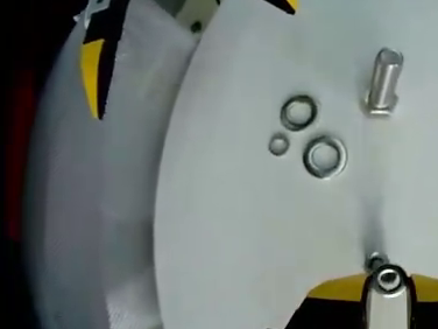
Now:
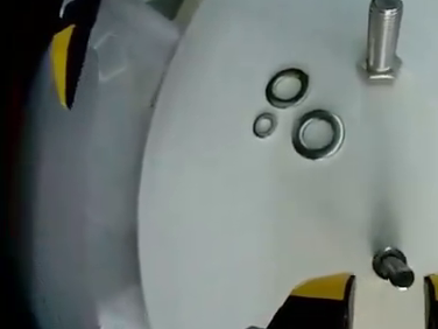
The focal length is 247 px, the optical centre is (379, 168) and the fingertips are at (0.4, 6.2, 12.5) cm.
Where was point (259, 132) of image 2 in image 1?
[274, 150]
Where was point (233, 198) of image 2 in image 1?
[249, 206]
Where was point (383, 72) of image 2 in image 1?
[382, 108]
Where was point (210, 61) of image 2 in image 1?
[226, 77]
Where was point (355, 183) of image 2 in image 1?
[354, 201]
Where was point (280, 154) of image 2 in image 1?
[291, 171]
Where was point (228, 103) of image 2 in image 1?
[245, 121]
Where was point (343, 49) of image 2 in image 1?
[348, 81]
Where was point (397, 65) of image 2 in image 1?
[394, 102]
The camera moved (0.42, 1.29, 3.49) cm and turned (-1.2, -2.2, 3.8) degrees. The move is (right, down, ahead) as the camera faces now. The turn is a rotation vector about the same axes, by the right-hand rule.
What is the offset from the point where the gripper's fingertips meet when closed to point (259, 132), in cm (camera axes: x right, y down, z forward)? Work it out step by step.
Match in image 1: (274, 150)
Lens distortion: too large to triangulate
Depth ≈ 16.1 cm
Right of the camera ≈ -8.6 cm
Down from the camera ≈ -2.6 cm
Offset = (right, down, depth) - fingertips = (-8.6, -2.6, 16.1) - (0.4, 6.2, 12.5) = (-9.0, -8.8, 3.6) cm
Would closing now pinch that exact spot? no
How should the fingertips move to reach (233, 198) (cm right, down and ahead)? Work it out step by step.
Match in image 1: (249, 206)
Lens distortion: too large to triangulate
Depth ≈ 14.7 cm
Right of the camera ≈ -10.0 cm
Down from the camera ≈ 2.1 cm
Offset = (right, down, depth) - fingertips = (-10.0, 2.1, 14.7) - (0.4, 6.2, 12.5) = (-10.4, -4.1, 2.2) cm
Would closing now pinch that exact spot? no
